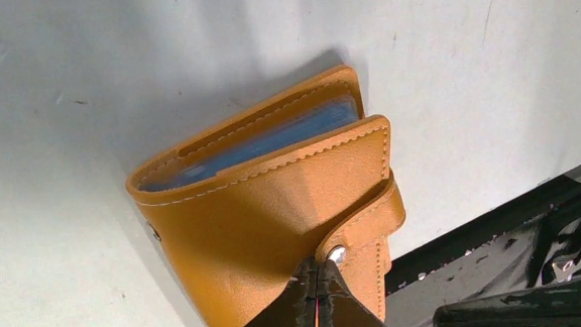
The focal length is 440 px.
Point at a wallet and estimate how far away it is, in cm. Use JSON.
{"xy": [270, 193], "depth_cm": 12.4}
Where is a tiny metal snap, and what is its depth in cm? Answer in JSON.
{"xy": [339, 251], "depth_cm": 14.8}
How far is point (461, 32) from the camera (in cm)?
15.0
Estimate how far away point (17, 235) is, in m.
0.11
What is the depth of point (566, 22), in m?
0.18
